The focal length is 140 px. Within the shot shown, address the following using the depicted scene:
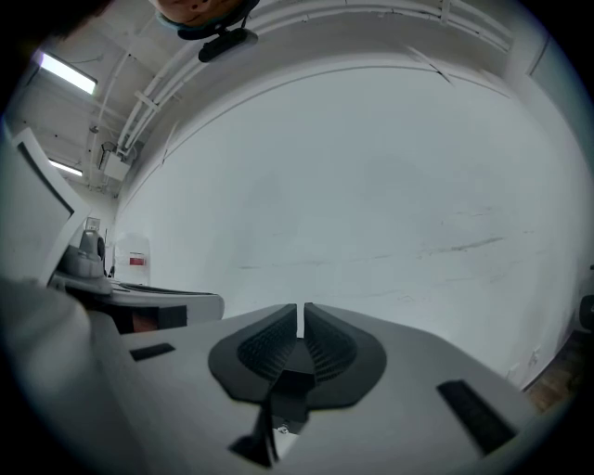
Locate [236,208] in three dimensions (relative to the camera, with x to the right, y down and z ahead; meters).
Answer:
(-0.257, -0.116, 0.544)

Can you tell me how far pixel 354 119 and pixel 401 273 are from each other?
23.26 inches

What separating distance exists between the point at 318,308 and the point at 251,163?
0.637 metres

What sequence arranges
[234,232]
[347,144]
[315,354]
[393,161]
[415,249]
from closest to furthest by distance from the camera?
[315,354] < [415,249] < [393,161] < [347,144] < [234,232]

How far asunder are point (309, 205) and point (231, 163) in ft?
1.544

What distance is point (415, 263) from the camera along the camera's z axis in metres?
0.326

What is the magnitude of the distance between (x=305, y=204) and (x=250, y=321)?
412 millimetres

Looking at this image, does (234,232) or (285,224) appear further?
(234,232)

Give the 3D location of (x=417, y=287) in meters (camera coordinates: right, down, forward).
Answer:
(0.334, 0.143, 0.314)

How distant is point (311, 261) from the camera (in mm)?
420

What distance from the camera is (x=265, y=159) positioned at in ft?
1.767

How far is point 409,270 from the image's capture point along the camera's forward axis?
32.9 cm

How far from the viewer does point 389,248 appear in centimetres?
35.7

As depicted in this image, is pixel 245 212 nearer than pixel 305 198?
No

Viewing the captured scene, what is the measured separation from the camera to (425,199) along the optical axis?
33.7 cm

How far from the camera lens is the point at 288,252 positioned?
17.54 inches

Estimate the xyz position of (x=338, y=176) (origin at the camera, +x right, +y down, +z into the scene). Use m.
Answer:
(0.131, -0.198, 0.433)

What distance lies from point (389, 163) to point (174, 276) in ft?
3.783

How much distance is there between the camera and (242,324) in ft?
0.228

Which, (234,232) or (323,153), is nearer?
(323,153)

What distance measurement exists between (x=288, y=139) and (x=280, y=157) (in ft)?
0.310

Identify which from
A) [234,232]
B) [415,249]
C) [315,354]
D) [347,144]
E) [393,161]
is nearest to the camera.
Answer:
[315,354]

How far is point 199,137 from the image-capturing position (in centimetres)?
80.6
